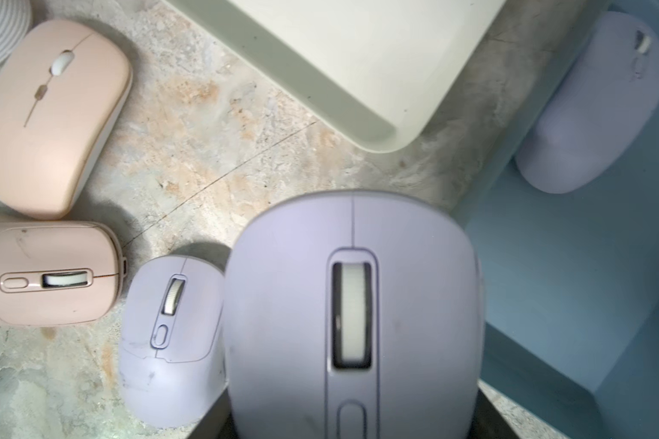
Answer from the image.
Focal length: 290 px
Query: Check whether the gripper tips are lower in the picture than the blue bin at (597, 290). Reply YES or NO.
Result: YES.
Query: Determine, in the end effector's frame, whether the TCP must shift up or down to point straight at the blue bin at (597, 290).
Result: down
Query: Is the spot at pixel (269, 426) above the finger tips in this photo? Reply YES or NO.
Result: NO.
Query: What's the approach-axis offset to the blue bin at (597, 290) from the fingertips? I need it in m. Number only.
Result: 0.109
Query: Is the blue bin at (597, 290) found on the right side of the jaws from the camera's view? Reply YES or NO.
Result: YES.
